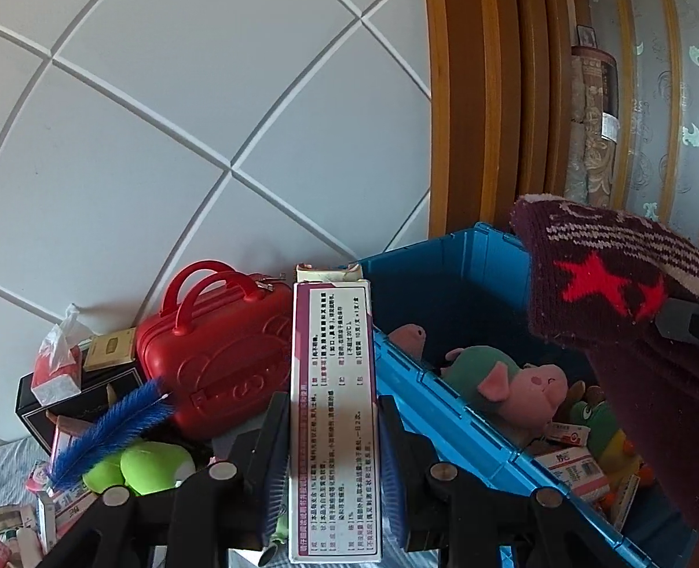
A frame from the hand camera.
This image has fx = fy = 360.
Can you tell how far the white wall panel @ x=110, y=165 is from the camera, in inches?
approximately 19.2 inches
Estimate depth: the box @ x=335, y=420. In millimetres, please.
approximately 105 millimetres
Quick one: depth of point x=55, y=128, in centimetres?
approximately 40.2 centimetres
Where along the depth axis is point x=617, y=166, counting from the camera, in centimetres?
approximately 101.0 centimetres
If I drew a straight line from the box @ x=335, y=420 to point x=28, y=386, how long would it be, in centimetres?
approximately 69.8 centimetres
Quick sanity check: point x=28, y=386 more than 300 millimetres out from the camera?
yes
